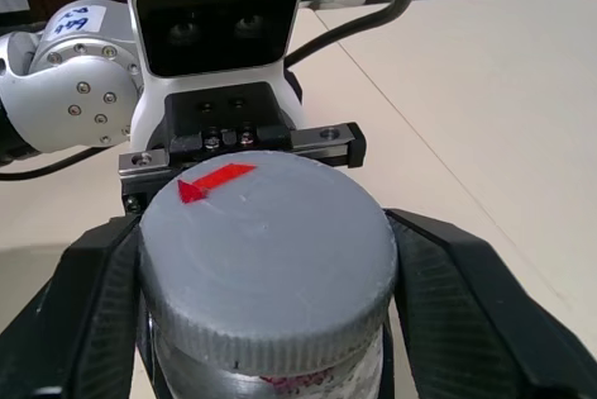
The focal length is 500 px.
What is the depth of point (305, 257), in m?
0.087
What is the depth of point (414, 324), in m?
0.085
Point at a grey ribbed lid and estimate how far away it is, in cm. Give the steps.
Position in the image: (271, 272)
Edges: (142, 264), (395, 264)
Apparent size = 395 - 142 = 253 px
Real size ~ 4.4 cm
Distance = focal length * real size / apparent size = 500 * 4.4 / 253 = 8.7 cm
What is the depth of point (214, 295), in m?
0.081
